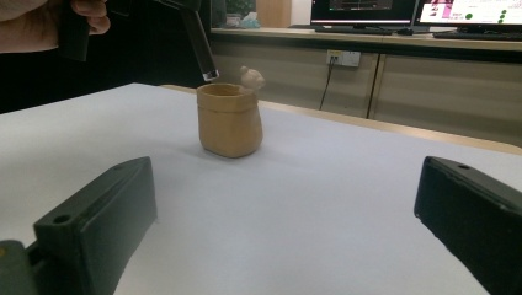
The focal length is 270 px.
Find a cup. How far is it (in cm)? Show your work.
Pixel: (229, 118)
Edges: (198, 121), (259, 118)
Apparent span = √((259 - 198)² + (121 - 118)²) = 61 px
True span ≈ 7.7 cm
Depth = focal length × true span / apparent span = 270 × 7.7 / 61 = 34.1 cm
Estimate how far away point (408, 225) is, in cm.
23.0
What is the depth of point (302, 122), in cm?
45.1
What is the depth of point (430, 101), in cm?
132.8
